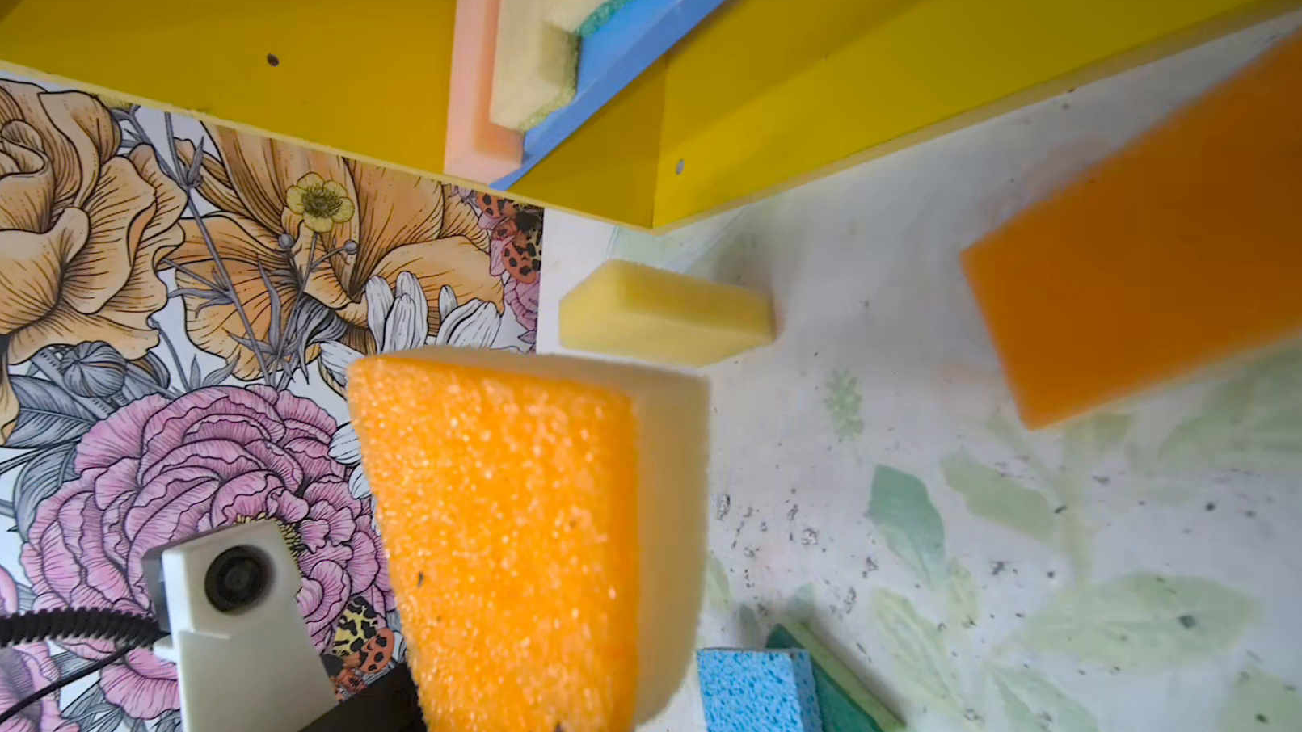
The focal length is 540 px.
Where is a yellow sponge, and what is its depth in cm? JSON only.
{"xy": [662, 311], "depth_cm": 28.4}
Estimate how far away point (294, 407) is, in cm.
61.0
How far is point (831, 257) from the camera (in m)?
0.29
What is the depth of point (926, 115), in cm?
23.6
